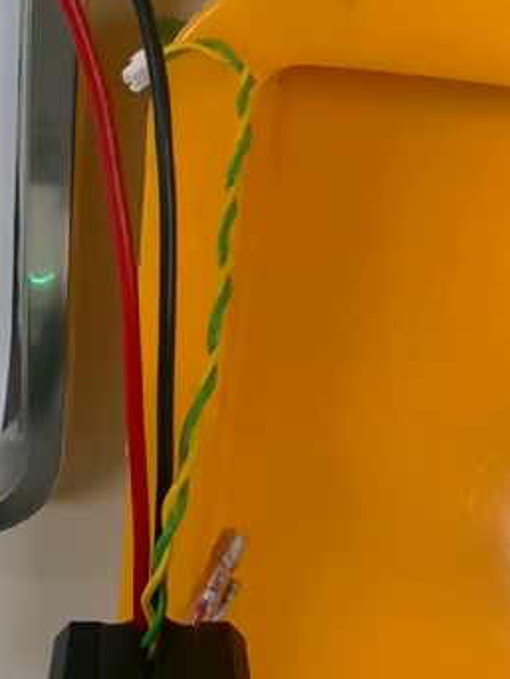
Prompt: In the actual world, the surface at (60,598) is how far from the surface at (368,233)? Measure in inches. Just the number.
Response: 6.6

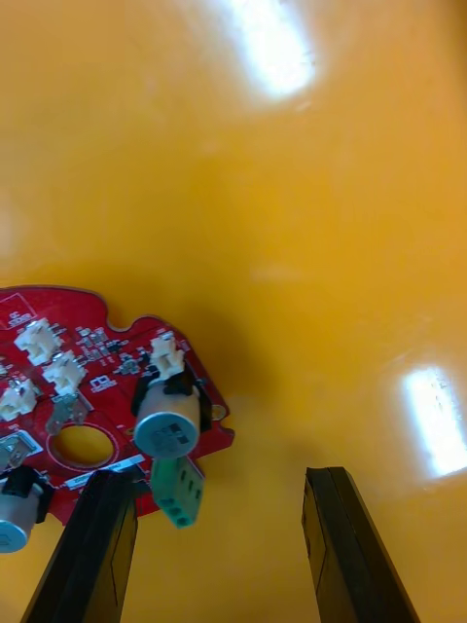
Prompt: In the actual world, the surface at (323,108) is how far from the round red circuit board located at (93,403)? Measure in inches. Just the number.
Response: 3.9

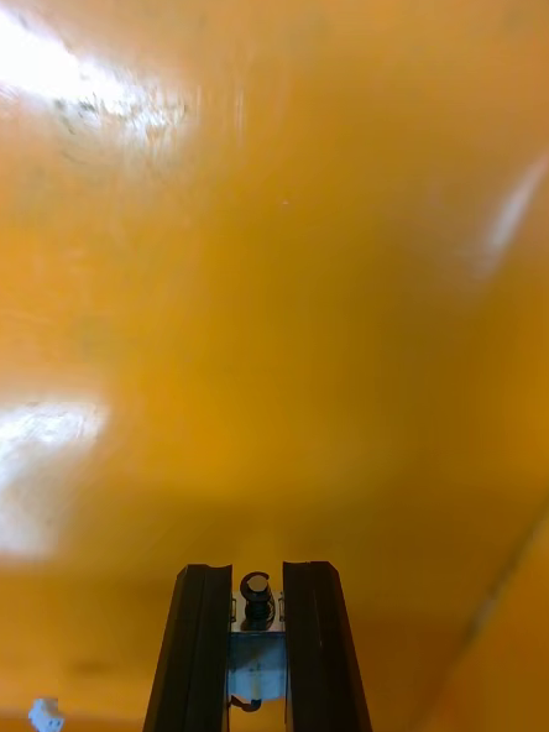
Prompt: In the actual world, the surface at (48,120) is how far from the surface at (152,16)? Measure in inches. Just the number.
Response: 1.0

